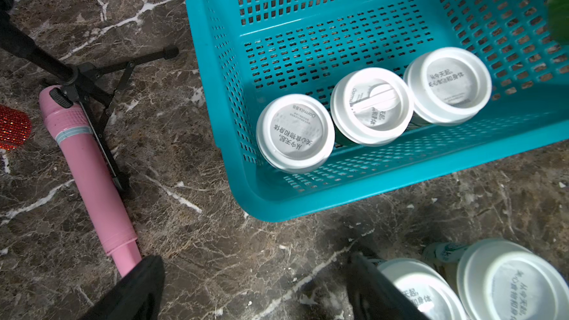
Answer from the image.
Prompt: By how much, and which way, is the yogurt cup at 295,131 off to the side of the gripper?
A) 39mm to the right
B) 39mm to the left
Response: A

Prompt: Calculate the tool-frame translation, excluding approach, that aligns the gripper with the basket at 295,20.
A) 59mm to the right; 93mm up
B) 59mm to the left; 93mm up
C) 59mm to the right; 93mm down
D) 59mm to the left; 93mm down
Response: A

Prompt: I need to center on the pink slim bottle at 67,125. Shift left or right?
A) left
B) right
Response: A

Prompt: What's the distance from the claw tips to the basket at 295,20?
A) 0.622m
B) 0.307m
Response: B

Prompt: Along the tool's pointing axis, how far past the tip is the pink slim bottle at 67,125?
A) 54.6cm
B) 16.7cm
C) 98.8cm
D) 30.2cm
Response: B

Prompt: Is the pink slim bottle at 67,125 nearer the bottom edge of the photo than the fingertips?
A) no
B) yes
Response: A

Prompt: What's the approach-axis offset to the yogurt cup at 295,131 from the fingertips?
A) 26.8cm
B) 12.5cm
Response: B

